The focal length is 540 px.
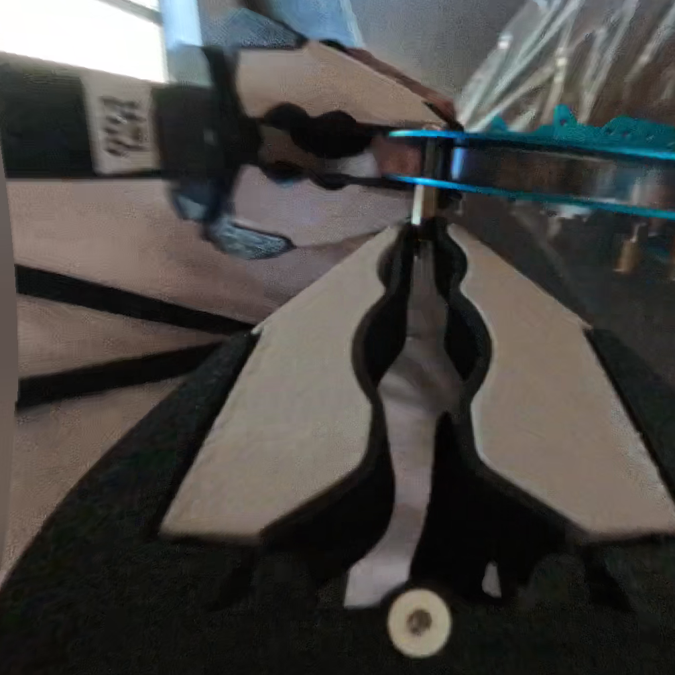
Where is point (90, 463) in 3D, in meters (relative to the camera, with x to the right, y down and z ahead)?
(-0.100, 0.050, 0.254)

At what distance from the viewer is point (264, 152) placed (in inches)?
8.75

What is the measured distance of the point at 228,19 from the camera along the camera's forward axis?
0.649 feet

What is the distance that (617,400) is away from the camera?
76mm

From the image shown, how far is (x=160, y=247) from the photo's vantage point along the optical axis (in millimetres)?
301

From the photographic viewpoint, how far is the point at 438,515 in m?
0.277

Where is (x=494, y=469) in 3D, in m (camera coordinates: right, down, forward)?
(0.021, 0.017, 0.070)

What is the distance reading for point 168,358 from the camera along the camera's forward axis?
0.916 ft

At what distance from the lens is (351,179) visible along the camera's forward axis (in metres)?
0.161

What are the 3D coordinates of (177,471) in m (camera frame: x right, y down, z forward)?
(-0.020, 0.017, 0.077)

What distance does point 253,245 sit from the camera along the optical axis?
211 mm

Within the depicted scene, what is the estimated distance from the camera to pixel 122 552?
0.228ft
